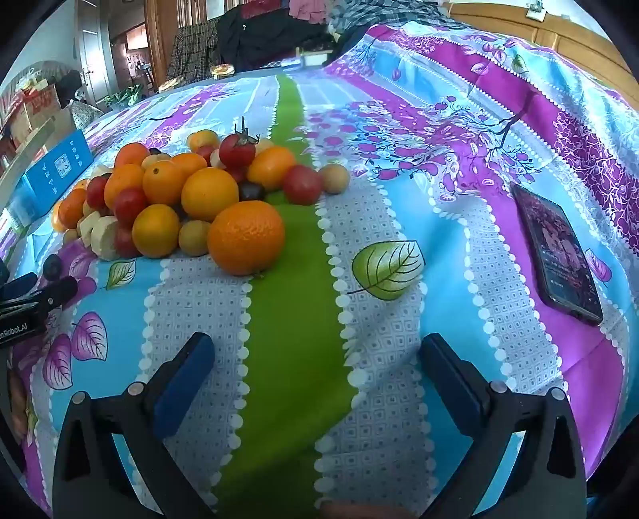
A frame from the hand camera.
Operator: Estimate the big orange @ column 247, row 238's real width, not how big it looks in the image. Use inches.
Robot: 1.6 in or so.
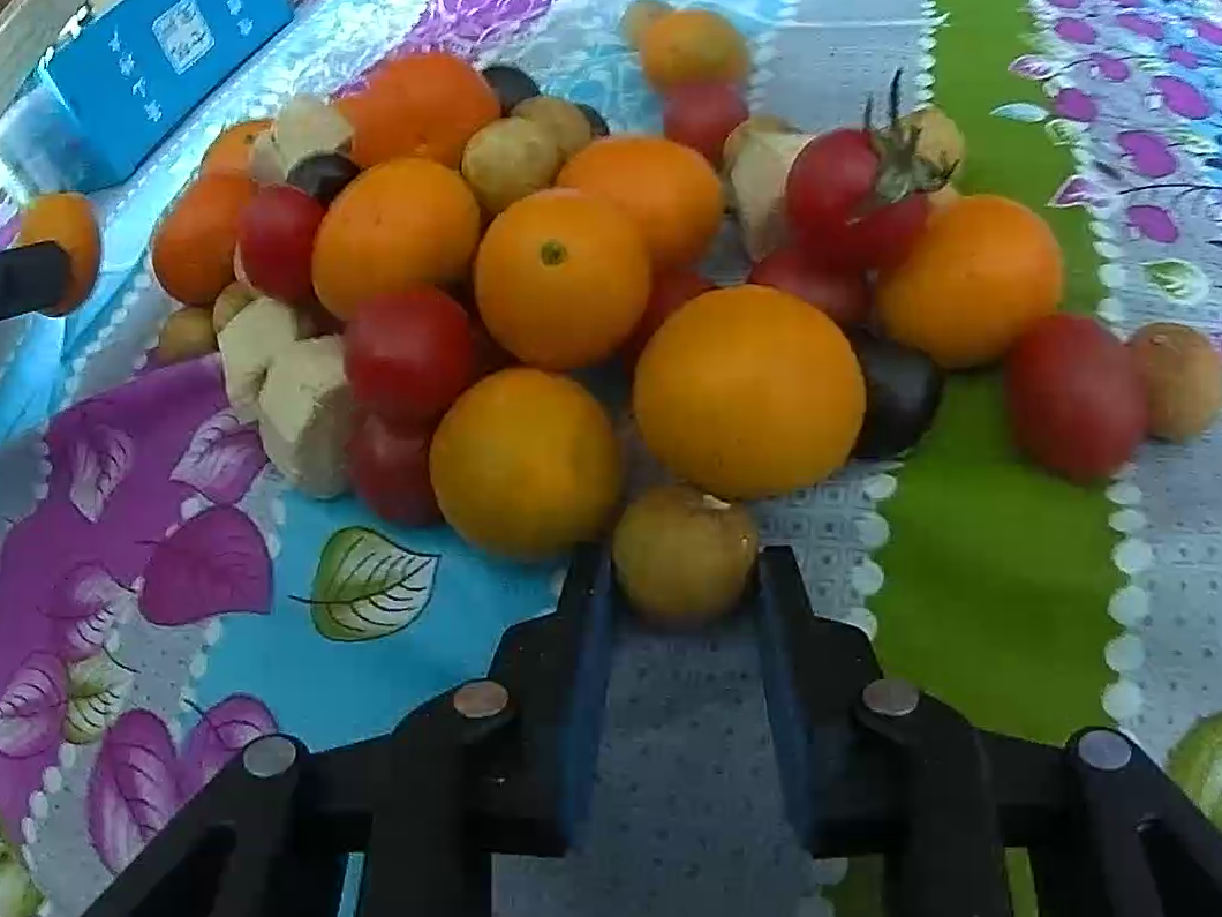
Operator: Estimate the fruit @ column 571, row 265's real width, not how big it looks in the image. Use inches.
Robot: 1.3 in or so.
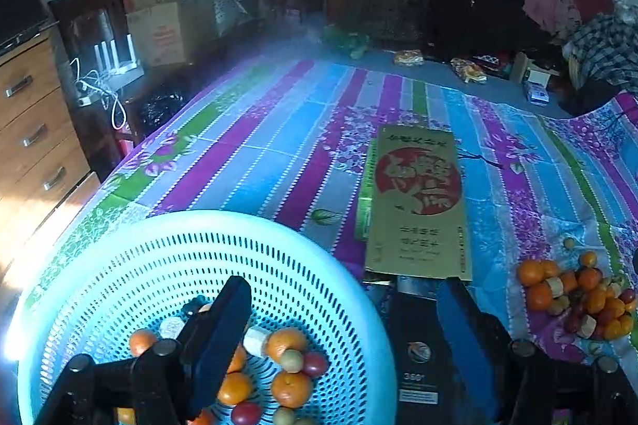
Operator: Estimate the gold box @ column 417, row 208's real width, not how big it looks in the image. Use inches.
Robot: 5.4 in or so.
